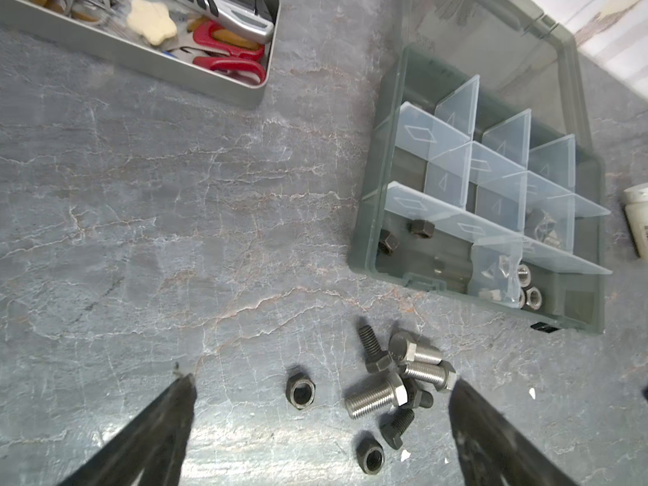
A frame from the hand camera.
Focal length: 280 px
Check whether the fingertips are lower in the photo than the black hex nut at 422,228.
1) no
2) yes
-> 2
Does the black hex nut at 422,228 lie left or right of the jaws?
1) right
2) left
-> 1
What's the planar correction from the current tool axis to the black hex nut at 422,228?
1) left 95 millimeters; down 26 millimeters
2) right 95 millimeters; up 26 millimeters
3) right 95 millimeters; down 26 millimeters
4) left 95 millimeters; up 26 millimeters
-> 3
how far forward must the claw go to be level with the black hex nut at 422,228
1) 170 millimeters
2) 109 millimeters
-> 1
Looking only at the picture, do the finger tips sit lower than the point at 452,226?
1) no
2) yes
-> 2
